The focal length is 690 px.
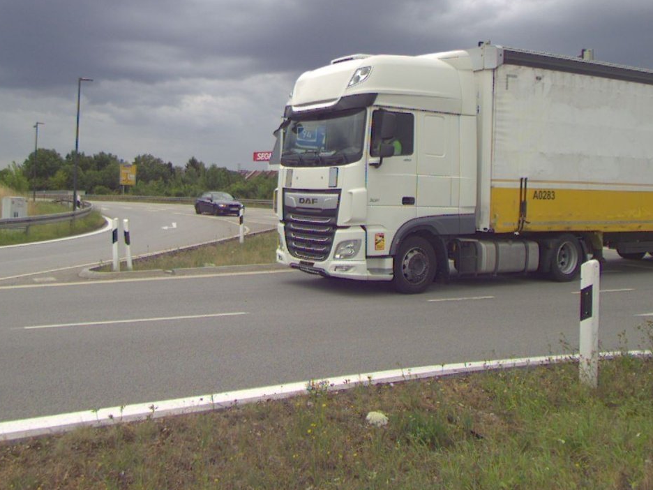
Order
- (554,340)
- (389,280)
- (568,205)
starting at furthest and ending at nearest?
(568,205), (389,280), (554,340)

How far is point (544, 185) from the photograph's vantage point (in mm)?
13364

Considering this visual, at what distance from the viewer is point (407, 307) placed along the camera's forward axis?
31.5 ft

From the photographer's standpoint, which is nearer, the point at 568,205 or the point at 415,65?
the point at 415,65

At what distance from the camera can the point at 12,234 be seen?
67.7 feet

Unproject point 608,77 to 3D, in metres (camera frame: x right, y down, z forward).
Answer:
(5.44, -3.16, 14.21)

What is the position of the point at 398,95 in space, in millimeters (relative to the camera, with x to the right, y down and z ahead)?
(1126, -2328, 11248)

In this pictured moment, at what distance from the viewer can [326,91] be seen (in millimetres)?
12164

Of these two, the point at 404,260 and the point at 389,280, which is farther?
the point at 389,280

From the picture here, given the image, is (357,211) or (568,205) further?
(568,205)

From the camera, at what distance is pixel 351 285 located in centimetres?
1176

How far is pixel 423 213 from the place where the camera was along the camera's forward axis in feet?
38.2

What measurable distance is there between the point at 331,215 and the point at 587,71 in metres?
5.90

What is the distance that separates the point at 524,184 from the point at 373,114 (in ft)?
10.7

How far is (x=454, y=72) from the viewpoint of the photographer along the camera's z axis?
39.1 ft

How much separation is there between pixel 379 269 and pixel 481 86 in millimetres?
3665

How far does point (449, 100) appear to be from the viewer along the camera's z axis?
38.8 ft

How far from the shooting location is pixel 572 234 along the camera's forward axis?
1395 cm

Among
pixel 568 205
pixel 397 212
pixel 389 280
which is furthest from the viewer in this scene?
pixel 568 205

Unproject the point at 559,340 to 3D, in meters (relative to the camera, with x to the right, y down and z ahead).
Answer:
(2.43, 0.96, 7.75)

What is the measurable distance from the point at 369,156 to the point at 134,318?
4858 millimetres

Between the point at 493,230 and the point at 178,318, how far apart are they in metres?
7.66

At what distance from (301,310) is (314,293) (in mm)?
1668
